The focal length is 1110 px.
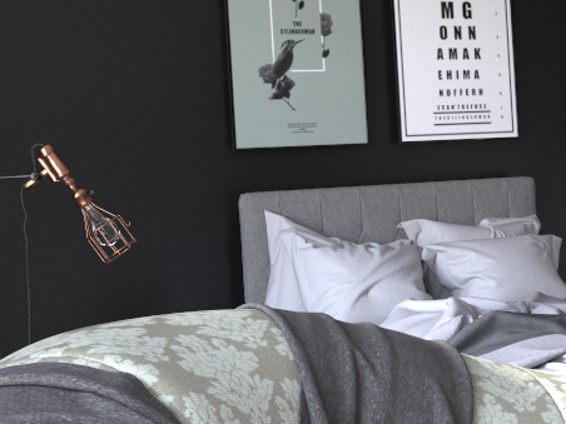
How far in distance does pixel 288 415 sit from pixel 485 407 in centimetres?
41

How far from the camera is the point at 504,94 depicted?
6365 mm

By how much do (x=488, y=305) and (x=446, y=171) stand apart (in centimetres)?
153

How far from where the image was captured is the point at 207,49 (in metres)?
5.75

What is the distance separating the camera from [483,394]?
172 cm

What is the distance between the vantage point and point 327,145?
5.95m

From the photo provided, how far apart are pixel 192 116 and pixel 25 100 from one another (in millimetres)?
845

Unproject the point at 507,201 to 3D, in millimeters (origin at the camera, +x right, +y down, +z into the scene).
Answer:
(1266, -57, 6231)

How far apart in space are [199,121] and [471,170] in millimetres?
1643

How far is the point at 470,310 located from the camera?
14.8ft

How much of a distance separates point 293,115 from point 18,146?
1437 millimetres

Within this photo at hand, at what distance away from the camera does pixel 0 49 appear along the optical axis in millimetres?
5368

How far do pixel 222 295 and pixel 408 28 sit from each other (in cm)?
181

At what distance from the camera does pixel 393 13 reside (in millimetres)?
6095

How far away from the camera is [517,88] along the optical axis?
6.39 m

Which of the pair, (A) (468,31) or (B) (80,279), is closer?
(B) (80,279)

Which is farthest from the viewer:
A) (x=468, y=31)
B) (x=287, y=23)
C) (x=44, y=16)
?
(x=468, y=31)

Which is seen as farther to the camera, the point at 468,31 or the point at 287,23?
the point at 468,31

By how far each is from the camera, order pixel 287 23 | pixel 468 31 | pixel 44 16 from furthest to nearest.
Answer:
pixel 468 31 > pixel 287 23 > pixel 44 16

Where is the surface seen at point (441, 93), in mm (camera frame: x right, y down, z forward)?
(891, -669, 6213)

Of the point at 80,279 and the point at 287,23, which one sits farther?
the point at 287,23

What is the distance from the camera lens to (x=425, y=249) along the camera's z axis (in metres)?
5.67

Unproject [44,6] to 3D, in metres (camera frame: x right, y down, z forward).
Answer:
(-1.17, -1.01, 5.45)
